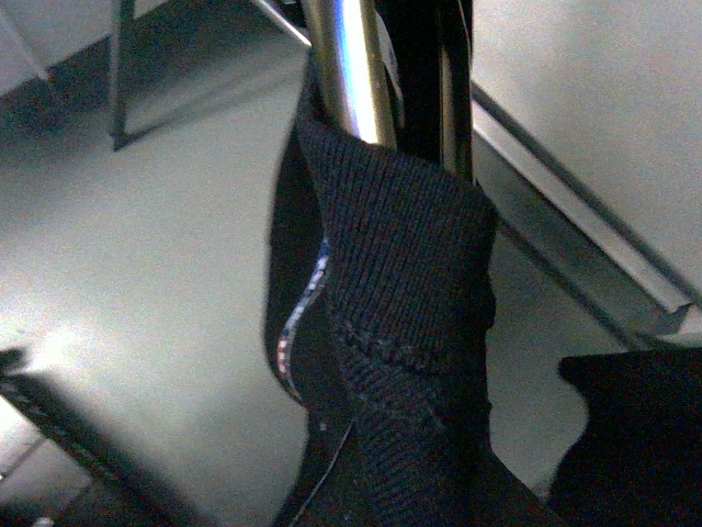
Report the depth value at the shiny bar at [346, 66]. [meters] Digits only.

0.075

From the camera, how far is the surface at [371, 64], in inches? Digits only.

3.0

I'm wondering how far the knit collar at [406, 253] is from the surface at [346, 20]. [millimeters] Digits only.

45

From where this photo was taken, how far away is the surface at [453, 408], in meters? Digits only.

0.065

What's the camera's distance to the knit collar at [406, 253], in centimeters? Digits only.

6.2

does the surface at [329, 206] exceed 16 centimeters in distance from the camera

nope

